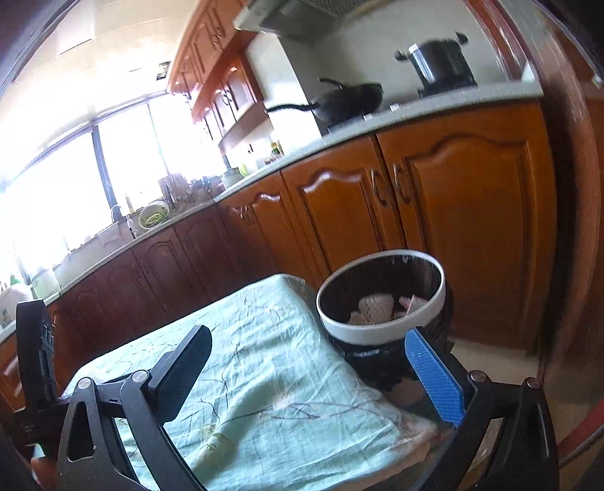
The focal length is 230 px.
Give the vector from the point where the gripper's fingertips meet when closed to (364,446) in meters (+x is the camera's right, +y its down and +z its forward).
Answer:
(0.047, 0.120, 0.014)

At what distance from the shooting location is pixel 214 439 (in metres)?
0.178

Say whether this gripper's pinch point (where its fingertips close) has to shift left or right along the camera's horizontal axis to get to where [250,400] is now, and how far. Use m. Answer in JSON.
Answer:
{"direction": "left", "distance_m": 0.066}

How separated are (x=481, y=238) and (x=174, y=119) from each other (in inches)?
103.63

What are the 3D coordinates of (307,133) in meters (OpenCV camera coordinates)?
(0.003, -0.624, 1.033)

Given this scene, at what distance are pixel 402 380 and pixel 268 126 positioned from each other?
5.939 ft

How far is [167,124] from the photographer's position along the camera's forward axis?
1763 mm

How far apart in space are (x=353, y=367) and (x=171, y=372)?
260 mm

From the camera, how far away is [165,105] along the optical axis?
66.82 inches

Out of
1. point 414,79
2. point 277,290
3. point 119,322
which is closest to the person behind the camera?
point 277,290

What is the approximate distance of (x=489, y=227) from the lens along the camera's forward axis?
0.418 m

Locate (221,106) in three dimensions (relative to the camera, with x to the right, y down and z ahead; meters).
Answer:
(-0.640, -1.139, 1.379)

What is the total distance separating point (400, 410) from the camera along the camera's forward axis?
0.178 m

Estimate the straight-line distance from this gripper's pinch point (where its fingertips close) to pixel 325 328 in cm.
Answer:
23.1

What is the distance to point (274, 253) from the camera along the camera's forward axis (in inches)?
49.11

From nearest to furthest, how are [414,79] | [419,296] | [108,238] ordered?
[419,296] < [414,79] < [108,238]

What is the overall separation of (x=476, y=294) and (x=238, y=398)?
2.049 feet

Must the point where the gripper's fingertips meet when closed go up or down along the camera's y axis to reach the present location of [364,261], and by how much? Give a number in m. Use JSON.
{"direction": "up", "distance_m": 0.033}

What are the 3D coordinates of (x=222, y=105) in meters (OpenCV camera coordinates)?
(-0.620, -1.128, 1.350)

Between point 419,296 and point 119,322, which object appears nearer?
point 419,296

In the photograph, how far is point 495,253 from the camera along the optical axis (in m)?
0.430

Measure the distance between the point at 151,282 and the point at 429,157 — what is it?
162.1 centimetres

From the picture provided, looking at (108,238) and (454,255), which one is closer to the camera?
(454,255)

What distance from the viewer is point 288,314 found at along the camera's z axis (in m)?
0.390

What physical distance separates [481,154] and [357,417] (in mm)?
526

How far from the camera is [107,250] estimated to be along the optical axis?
4.638ft

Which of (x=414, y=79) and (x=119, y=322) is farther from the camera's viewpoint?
(x=119, y=322)
